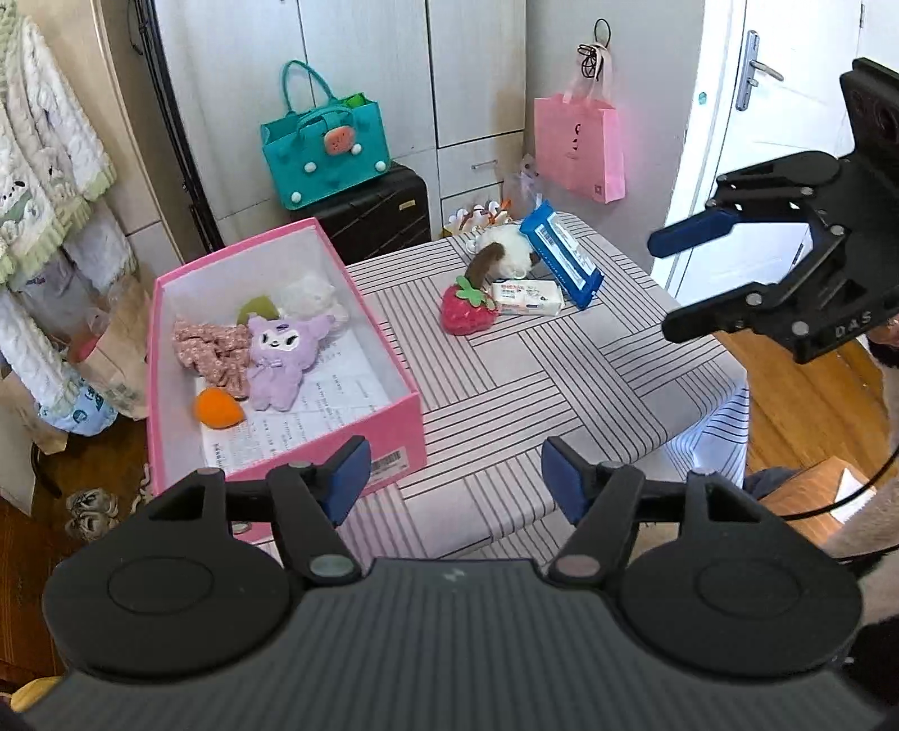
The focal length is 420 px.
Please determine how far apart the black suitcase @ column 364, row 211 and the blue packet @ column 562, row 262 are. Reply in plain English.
About 25.9 in apart.

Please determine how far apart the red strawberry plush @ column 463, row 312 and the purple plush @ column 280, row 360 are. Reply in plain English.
About 7.7 in apart.

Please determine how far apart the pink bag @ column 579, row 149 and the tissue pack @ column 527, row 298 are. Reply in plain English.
About 30.4 in apart.

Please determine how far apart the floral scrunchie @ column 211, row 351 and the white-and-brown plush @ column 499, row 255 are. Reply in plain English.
About 13.0 in apart.

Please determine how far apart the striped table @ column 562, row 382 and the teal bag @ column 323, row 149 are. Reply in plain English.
About 31.0 in apart.

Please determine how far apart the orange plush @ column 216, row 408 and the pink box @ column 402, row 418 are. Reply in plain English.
About 8.4 in apart.

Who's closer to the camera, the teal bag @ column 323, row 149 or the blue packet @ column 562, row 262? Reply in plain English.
I'd say the blue packet.

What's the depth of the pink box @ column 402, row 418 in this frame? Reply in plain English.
Looks like 11.2 in.

